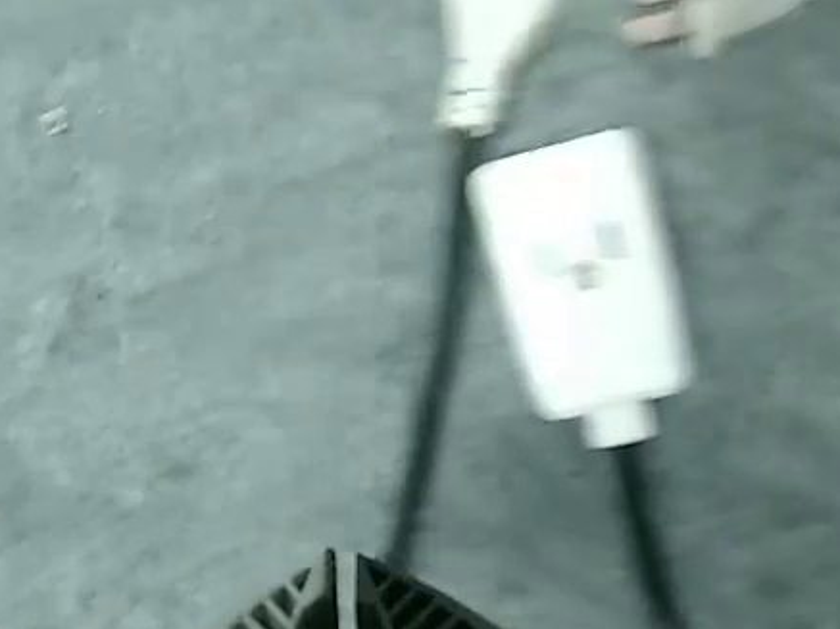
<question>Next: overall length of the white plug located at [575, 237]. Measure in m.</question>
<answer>0.056 metres</answer>
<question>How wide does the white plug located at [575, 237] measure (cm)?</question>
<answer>3.1 centimetres</answer>
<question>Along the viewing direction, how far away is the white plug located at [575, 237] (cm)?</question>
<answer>15.7 centimetres</answer>
